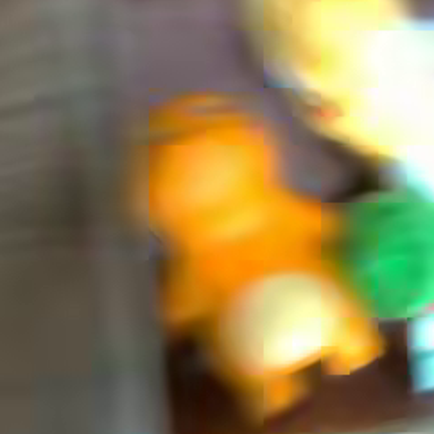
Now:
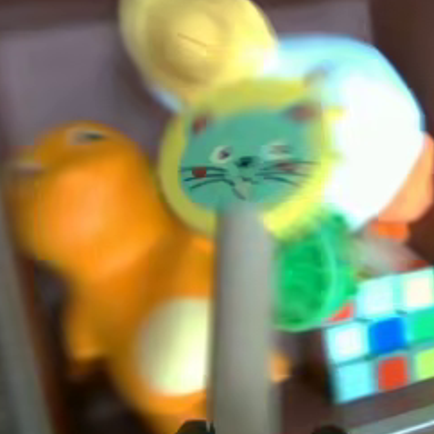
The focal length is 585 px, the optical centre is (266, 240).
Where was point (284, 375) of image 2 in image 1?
[370, 359]
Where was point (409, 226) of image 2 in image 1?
out of view
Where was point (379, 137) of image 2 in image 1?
out of view
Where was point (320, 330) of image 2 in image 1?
[408, 320]
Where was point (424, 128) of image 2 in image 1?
out of view
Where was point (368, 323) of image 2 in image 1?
out of view
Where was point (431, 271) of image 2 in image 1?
out of view
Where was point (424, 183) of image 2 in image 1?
out of view
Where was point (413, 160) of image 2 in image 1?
out of view
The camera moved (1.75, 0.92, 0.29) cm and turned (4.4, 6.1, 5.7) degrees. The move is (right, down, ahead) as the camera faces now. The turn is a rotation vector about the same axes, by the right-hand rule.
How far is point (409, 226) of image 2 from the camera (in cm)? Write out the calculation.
Match in image 1: out of view, so can't triangulate
Estimated depth: about 28.6 cm
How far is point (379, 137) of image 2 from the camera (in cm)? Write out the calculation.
Match in image 1: out of view, so can't triangulate
Estimated depth: about 24.2 cm
